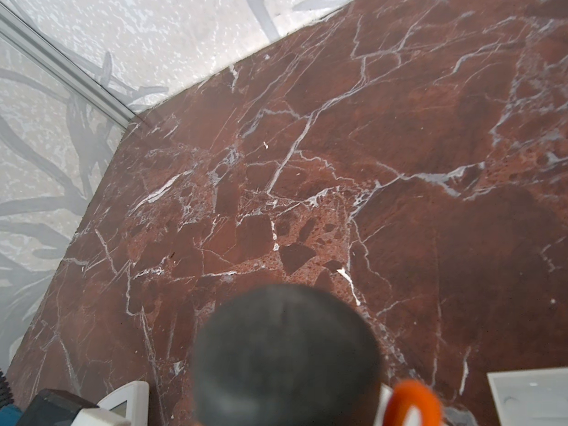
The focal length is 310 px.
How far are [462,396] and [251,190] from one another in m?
0.214

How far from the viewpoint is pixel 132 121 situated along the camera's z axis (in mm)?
595

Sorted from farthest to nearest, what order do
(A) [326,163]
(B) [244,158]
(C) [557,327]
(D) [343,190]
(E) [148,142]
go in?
(E) [148,142] → (B) [244,158] → (A) [326,163] → (D) [343,190] → (C) [557,327]

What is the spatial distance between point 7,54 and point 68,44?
3.81 inches

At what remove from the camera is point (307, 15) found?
405mm

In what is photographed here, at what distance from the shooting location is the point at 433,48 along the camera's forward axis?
241 mm

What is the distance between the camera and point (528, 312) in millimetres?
134

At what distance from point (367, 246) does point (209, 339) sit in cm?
14.7

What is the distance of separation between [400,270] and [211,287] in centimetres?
15.7

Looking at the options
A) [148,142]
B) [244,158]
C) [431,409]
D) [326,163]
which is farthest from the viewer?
[148,142]

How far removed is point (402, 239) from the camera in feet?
0.603

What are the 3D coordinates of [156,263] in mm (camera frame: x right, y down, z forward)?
(-136, 52, 326)

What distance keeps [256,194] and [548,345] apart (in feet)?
0.716

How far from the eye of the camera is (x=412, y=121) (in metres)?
0.220

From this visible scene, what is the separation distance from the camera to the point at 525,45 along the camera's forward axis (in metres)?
0.198

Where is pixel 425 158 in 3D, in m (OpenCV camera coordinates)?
(0.090, -0.032, 0.201)

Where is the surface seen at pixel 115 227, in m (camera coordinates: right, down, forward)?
(-0.236, 0.021, 0.430)

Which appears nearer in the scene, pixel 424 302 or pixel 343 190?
pixel 424 302

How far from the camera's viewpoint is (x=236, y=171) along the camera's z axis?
1.041 ft

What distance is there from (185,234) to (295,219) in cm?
13.6

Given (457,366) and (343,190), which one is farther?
(343,190)

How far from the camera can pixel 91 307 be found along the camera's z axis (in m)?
0.366

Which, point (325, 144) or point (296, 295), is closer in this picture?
point (296, 295)
